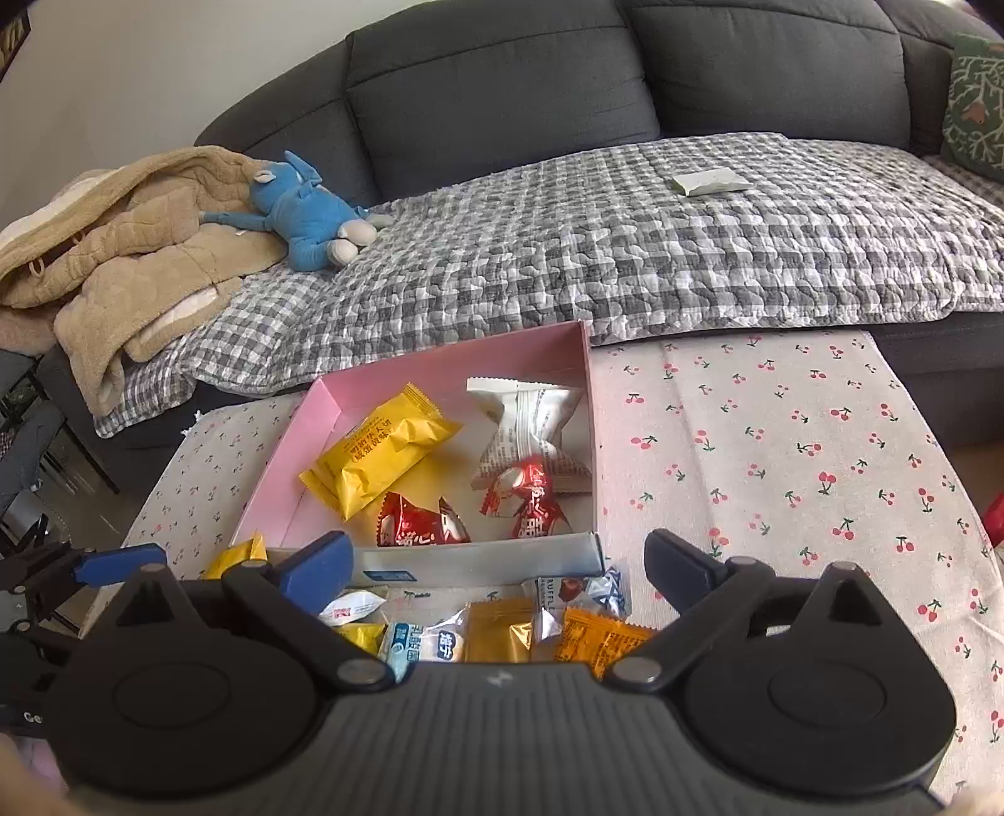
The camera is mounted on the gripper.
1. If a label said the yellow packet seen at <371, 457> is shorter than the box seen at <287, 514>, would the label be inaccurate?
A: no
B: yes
A: no
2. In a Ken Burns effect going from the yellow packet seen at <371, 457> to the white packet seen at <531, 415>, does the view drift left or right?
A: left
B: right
B: right
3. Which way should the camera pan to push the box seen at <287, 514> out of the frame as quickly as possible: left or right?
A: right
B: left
A: right
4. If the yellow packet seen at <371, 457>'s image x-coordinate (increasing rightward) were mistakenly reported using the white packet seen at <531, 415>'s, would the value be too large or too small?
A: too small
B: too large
B: too large
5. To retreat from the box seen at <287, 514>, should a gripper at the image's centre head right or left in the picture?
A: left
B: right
B: right
